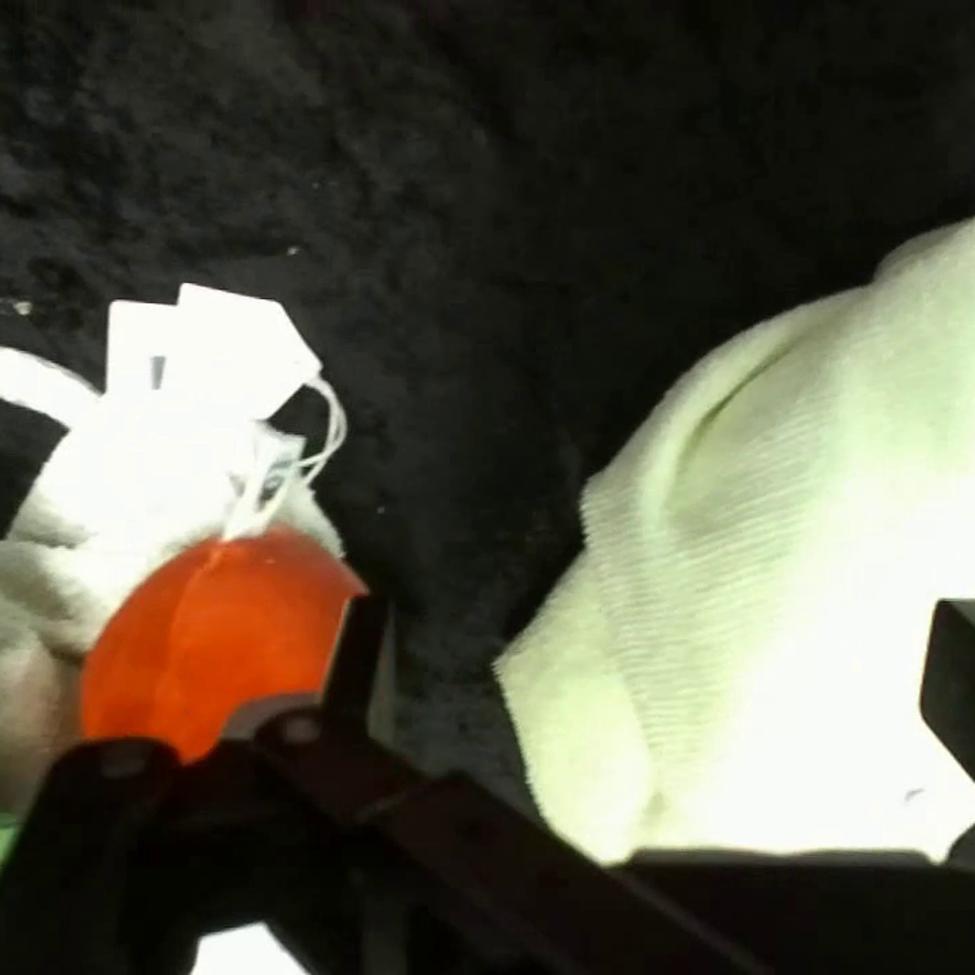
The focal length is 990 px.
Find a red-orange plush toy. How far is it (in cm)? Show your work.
Position in the image: (221, 634)
Endpoints: (81, 715), (347, 569)
Span in the image = √((347 - 81)² + (715 - 569)²) = 303 px
Actual span ≈ 6.9 cm
Depth = focal length · actual span / span in the image = 990 · 6.9 / 303 = 22.5 cm
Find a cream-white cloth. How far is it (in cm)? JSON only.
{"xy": [925, 444], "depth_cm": 23.7}
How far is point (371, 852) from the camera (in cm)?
9.2
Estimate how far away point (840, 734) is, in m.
0.240
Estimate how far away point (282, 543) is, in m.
0.236
